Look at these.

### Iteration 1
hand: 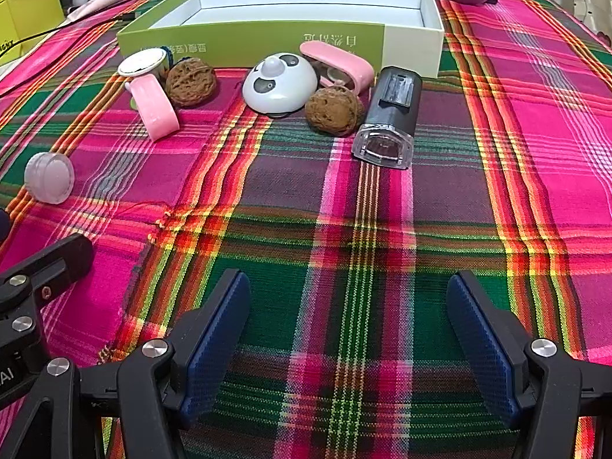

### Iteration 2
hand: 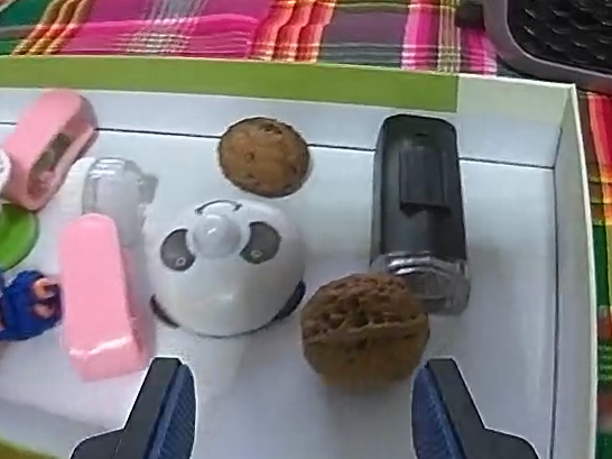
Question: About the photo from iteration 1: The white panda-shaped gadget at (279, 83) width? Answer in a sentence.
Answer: I'd say 0.043 metres.

